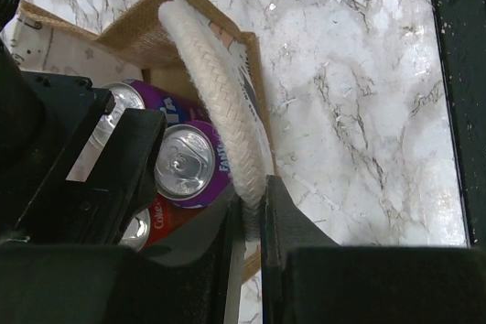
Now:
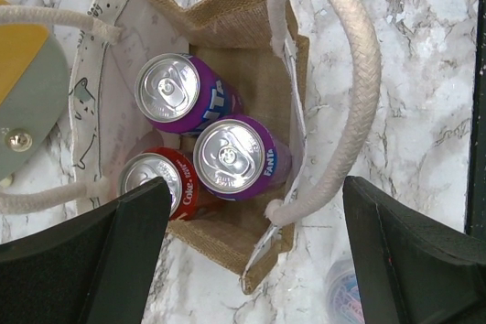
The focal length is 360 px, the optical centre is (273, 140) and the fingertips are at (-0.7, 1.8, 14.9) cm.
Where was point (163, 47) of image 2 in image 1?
[110, 77]
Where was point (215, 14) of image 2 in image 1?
[133, 34]
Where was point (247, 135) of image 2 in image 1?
[194, 137]
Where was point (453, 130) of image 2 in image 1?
[427, 96]
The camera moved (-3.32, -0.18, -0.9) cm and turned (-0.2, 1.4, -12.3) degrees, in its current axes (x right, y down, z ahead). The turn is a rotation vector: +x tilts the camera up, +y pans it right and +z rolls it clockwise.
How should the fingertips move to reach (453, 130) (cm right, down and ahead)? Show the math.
Match in image 1: (427, 96)
Lens distortion: small
Corrected for the turn = (427, 96) rotated by (0.2, -1.4, 12.3) degrees = (423, 128)
Parallax in x = 423 - 453 = -30 px
Pixels from centre = 423 - 273 = 150 px
Depth = (focal length · move right - pixels from centre · move ahead) / parallax = (360 · (-3.32) - 150 · (-0.9)) / (-30) = (-1195.2 - (-135)) / (-30) = -1060.2 / (-30) = 35.3 cm
Right of the camera ≈ 17.8 cm
Down from the camera ≈ -1.0 cm
Offset = (right, down, depth) - fingertips = (17.8, -1.0, 35.3) - (-0.7, 1.8, 14.9) = (18.5, -2.8, 20.4) cm
Between the fingers? no
